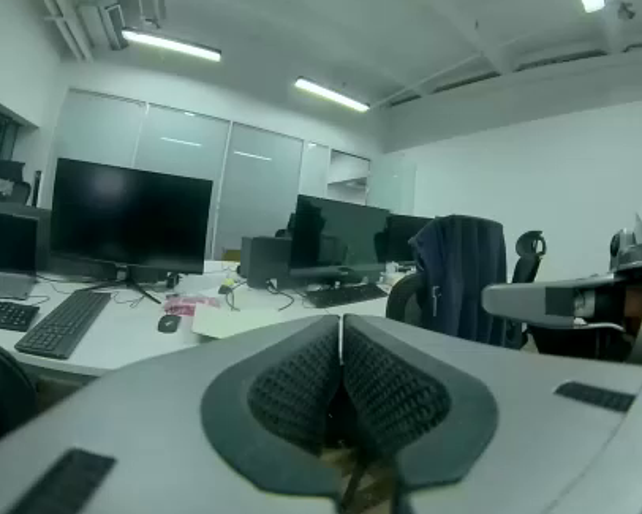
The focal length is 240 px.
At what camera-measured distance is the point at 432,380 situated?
0.067 metres

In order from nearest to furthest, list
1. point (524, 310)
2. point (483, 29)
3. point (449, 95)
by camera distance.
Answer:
point (524, 310)
point (483, 29)
point (449, 95)

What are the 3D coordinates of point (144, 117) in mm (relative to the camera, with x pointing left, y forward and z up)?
(2512, 2565, 1767)

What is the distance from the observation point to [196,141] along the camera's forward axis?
2.994 metres

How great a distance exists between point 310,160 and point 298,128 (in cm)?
59.9

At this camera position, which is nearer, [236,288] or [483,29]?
[236,288]

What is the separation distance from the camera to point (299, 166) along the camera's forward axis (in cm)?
383.1

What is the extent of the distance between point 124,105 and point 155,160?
0.942 meters

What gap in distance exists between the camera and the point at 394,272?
161.4cm

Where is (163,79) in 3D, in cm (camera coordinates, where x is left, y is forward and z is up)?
(237.0, 253.1, 239.4)

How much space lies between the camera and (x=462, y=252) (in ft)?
1.903

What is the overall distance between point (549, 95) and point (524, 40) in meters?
0.836

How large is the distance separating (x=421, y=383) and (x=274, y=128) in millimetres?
4096

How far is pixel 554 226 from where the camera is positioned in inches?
85.15

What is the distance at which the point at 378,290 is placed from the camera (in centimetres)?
131.8

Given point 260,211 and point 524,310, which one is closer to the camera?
point 524,310

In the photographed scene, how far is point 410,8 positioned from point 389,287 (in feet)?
10.361

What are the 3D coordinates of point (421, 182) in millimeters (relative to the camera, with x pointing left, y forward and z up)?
(-1767, 3833, 1257)

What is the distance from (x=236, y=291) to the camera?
1112mm

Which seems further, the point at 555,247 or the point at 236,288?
the point at 555,247

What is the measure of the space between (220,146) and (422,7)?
3.350 meters

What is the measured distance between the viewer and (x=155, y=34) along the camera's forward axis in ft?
5.490

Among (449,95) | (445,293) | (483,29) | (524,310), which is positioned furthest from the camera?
(449,95)
